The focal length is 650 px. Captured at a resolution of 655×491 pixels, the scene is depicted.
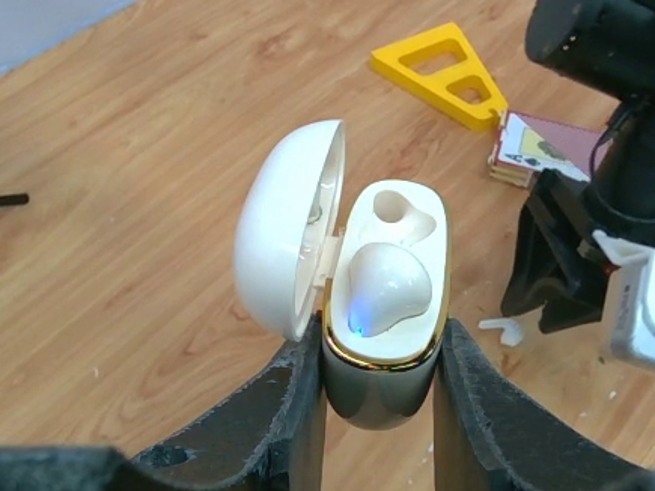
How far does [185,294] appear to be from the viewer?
46.6 cm

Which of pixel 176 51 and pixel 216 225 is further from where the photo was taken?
pixel 176 51

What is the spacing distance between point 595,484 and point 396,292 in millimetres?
54

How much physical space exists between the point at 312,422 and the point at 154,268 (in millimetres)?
387

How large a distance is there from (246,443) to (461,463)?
0.035m

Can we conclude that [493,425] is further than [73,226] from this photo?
No

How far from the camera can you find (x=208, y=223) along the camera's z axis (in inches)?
19.79

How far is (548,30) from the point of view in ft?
0.927

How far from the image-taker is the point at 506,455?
2.99 inches

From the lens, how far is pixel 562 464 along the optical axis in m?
0.071

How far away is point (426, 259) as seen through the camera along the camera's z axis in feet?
0.406

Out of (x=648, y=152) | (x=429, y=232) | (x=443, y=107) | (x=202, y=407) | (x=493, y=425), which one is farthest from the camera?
(x=443, y=107)

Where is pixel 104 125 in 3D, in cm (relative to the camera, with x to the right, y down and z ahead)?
(-18.5, -10.0, 56.6)

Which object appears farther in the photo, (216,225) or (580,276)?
(216,225)

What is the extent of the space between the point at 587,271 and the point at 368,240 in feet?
0.680

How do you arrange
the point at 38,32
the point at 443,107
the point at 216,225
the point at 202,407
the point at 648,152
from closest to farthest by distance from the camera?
the point at 648,152, the point at 202,407, the point at 216,225, the point at 443,107, the point at 38,32

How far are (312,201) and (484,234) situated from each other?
398 mm

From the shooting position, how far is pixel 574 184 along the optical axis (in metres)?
0.349

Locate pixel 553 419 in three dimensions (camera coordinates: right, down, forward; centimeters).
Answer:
(3.2, 2.5, 8.9)

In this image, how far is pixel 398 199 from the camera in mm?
141

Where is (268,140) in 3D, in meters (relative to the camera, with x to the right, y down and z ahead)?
(-0.048, -0.088, 0.553)

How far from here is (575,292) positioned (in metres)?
0.300

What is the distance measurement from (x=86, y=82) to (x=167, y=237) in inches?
7.79
